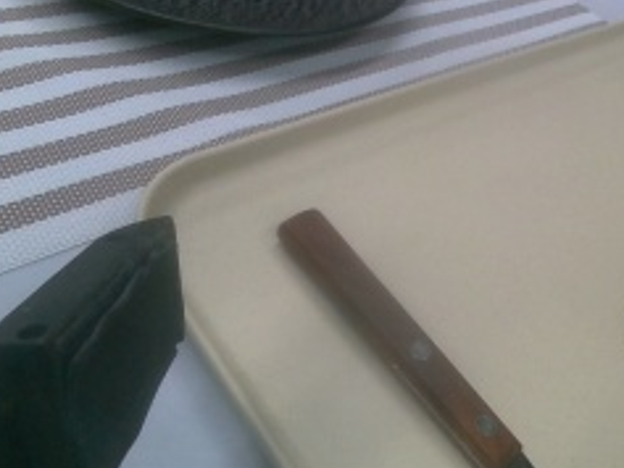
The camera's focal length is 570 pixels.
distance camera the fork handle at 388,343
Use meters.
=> 0.171
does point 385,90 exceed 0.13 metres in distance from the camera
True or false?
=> True.
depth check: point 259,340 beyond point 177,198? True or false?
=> False.
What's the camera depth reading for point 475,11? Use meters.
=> 0.340
